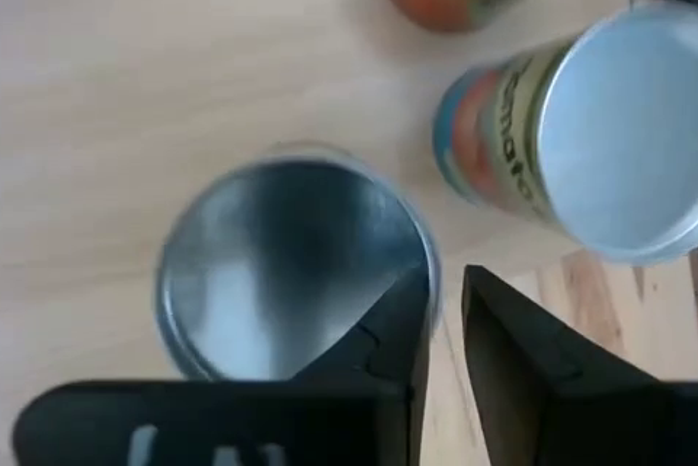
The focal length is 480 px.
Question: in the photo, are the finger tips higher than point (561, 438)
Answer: Yes.

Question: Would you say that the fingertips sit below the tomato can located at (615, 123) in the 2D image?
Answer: Yes.

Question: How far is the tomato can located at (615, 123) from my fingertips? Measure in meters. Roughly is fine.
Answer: I'd put it at 0.06 m.

